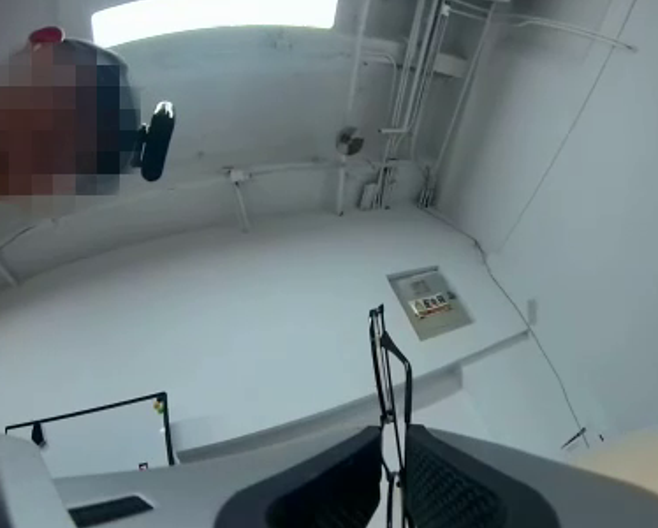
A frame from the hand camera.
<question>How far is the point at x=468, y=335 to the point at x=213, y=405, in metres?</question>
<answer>Approximately 1.515 metres.</answer>
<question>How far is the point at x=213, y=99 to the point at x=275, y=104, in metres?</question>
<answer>Approximately 0.418 metres.</answer>
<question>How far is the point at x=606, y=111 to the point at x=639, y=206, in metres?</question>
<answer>Approximately 0.562 metres.</answer>
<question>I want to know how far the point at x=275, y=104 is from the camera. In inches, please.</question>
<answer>Close to 71.5 inches.</answer>
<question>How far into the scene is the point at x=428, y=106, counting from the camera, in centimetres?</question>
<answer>It's roughly 204.9 centimetres from the lens.</answer>
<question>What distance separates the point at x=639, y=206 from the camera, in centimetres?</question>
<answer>Looks like 76.6 centimetres.</answer>
